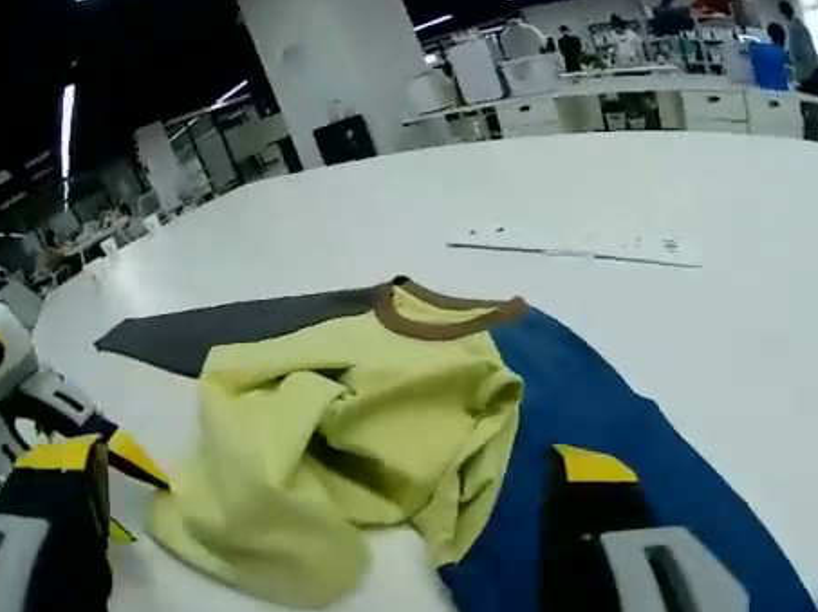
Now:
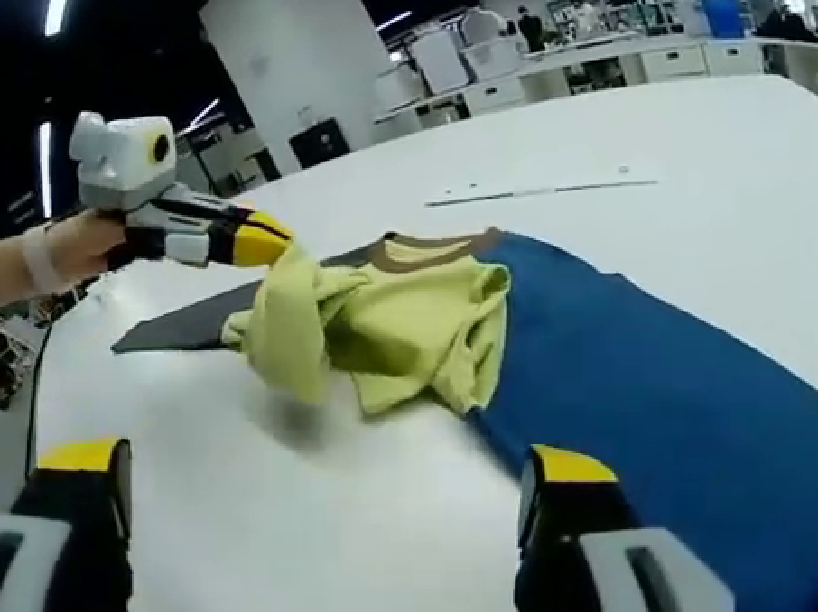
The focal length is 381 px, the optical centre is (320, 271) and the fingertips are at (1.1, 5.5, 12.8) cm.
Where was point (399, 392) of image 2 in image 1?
[380, 515]
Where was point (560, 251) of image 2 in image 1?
[589, 350]
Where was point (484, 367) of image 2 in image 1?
[473, 507]
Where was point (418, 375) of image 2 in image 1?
[401, 506]
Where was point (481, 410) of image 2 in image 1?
[453, 568]
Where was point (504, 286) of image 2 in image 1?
[517, 395]
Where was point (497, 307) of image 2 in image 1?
[503, 428]
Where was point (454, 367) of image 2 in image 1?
[435, 513]
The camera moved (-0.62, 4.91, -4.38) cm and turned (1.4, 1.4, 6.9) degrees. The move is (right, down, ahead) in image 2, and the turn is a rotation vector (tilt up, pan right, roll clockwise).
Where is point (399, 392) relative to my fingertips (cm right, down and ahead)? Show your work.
Match in image 1: (380, 515)
Lens distortion: too large to triangulate
Depth ≈ 19.5 cm
Right of the camera ≈ 4.3 cm
Down from the camera ≈ 6.5 cm
Offset = (right, down, depth) - fingertips = (4.3, 6.5, 19.5) - (1.1, 5.5, 12.8) = (3.2, 1.0, 6.7) cm
Between the fingers? no
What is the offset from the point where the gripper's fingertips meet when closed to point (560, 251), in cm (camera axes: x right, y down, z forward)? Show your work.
Match in image 1: (589, 350)
Lens distortion: too large to triangulate
Depth ≈ 24.0 cm
Right of the camera ≈ 17.6 cm
Down from the camera ≈ -1.4 cm
Offset = (right, down, depth) - fingertips = (17.6, -1.4, 24.0) - (1.1, 5.5, 12.8) = (16.5, -6.9, 11.2) cm
Between the fingers? no
